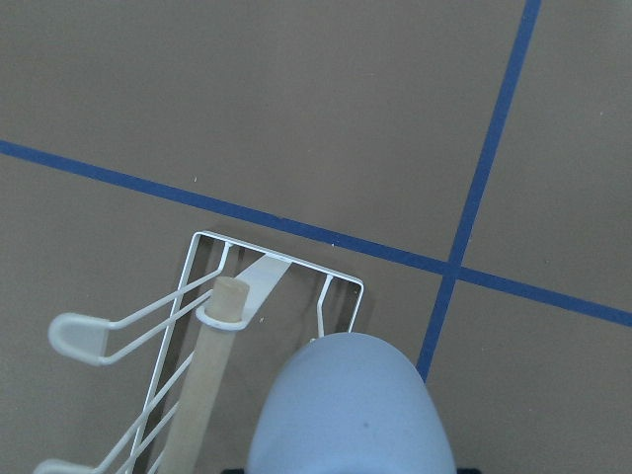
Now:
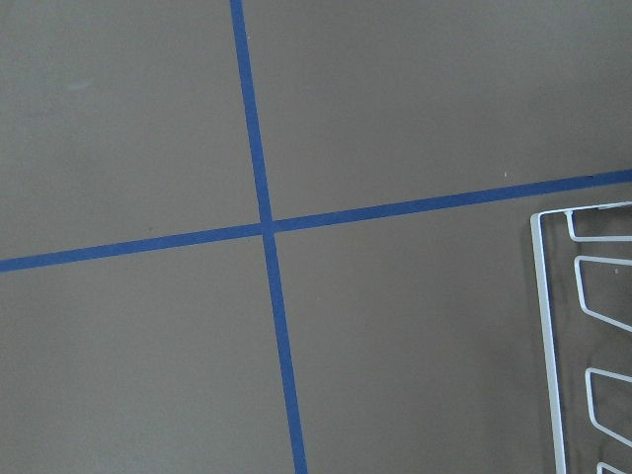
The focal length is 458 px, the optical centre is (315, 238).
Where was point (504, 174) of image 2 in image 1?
[191, 177]
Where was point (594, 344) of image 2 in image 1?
hidden
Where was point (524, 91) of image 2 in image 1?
[247, 101]
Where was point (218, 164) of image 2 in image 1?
out of view
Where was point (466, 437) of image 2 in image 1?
[59, 407]
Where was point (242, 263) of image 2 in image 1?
out of view
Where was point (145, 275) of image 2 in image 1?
out of view
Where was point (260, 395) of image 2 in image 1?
out of view
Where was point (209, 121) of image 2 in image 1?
out of view
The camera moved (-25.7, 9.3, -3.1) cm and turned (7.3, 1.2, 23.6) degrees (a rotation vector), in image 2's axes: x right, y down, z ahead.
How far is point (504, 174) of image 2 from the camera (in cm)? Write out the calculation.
Same point in image 1: (191, 177)
Lens distortion: small
Corrected for the turn = (191, 177) rotated by (-7.3, -1.2, -23.6) degrees = (179, 291)
Shift in x = 179 - 504 = -325 px
Pixels from centre = 179 - 315 = -136 px
Depth = (focal length · move right - pixels from centre · move ahead) / shift = (458 · (-25.7) - (-136) · (-3.1)) / (-325) = (-11770.6 - 421.6) / (-325) = -12192.2 / (-325) = 37.5 cm
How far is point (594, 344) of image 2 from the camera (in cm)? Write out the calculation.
Same point in image 1: hidden, so can't triangulate
Depth ≈ 37.1 cm
